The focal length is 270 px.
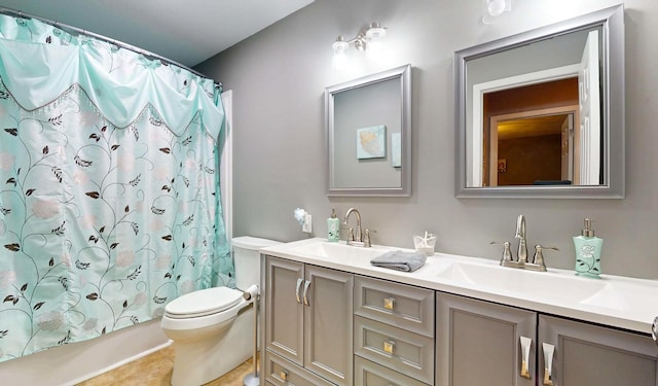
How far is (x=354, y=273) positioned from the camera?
1192mm

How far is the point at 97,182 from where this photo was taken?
1.76m

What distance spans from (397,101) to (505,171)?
2.17ft

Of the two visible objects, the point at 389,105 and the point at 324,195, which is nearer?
the point at 389,105

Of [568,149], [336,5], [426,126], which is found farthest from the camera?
[336,5]

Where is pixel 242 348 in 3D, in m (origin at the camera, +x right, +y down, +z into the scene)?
(-0.61, 1.09, 1.92)

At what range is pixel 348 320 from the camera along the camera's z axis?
1.20 meters

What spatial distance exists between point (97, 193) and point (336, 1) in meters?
1.97

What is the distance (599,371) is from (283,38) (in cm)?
238

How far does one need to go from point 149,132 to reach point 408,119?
1.81 metres

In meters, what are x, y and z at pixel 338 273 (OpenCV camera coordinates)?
(0.04, 0.36, 1.24)

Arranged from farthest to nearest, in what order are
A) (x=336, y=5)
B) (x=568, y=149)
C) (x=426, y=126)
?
(x=336, y=5), (x=426, y=126), (x=568, y=149)

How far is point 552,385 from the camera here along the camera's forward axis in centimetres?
78

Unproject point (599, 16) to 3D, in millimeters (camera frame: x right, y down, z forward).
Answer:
(1028, -667, 1040)

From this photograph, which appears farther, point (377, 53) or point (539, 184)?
point (377, 53)

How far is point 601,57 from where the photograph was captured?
1045 millimetres

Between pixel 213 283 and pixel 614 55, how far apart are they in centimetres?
282

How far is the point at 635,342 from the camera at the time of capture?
0.69 metres

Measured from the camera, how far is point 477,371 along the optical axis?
0.89 m

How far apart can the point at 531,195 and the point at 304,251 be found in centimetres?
113

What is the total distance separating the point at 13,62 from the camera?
1.47 metres

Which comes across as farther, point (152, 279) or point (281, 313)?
point (152, 279)

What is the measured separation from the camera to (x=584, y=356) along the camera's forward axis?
2.45 feet
